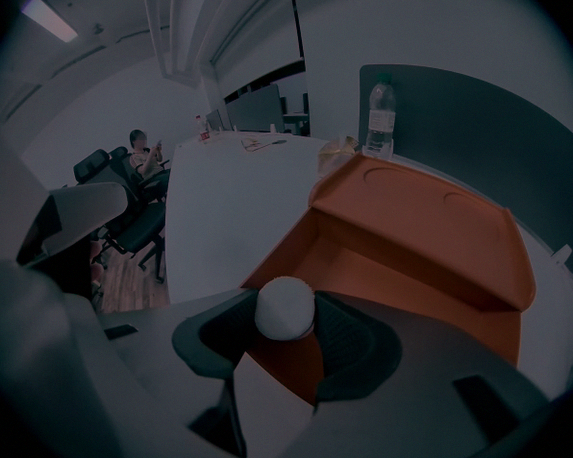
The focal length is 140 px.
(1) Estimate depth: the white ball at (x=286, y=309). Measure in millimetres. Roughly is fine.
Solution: Around 92mm
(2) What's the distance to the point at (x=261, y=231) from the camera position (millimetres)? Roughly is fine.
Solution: Around 235mm
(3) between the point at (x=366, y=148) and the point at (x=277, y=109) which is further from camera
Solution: The point at (x=277, y=109)
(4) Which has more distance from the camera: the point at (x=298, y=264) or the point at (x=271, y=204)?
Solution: The point at (x=271, y=204)
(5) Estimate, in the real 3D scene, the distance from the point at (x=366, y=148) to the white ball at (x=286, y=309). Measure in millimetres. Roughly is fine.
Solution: Around 438mm
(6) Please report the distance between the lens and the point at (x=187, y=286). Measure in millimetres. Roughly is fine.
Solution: Around 178mm
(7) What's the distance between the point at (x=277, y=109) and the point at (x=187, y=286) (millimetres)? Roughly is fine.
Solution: Around 811mm
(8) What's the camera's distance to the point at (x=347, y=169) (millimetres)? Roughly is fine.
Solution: Around 183mm
